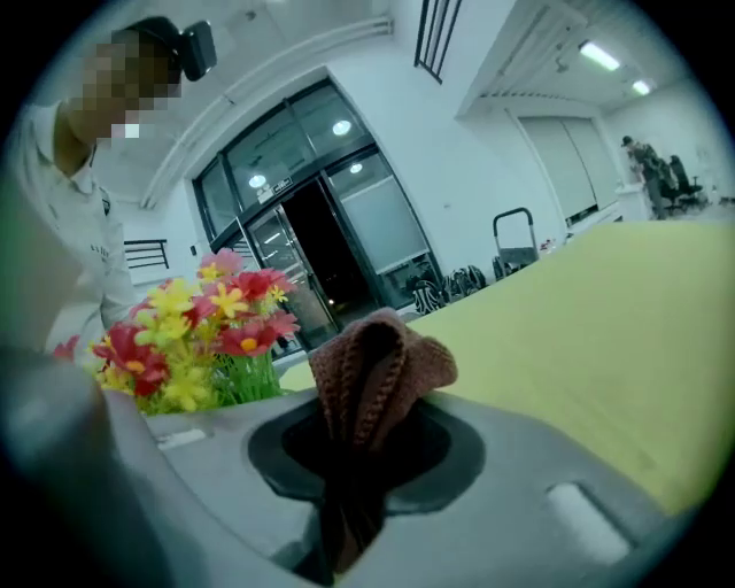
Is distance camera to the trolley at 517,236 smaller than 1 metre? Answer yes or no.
No.

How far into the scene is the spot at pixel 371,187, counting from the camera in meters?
2.4 metres.

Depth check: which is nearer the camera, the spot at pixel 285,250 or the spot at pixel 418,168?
The spot at pixel 418,168.

